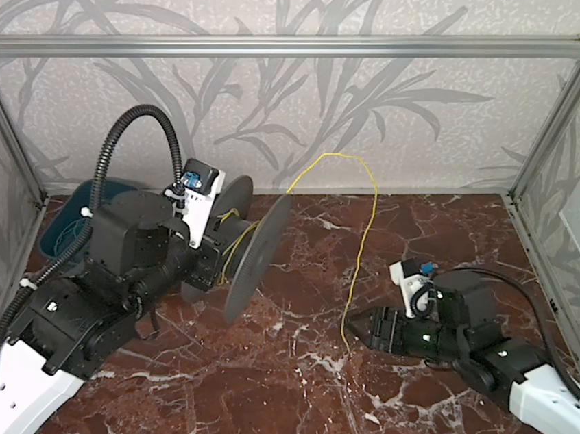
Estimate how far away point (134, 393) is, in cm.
91.3
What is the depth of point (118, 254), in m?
0.44
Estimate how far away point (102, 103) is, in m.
1.08
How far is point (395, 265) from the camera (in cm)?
77.9
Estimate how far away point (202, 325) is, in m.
1.01
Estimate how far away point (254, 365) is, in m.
0.95
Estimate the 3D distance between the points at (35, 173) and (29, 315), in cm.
87.7
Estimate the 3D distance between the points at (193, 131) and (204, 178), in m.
0.65
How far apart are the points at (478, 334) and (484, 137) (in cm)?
69.0
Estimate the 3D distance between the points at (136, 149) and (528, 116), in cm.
89.3
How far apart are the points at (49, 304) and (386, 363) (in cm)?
69.3
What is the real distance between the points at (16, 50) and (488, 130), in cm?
101.2
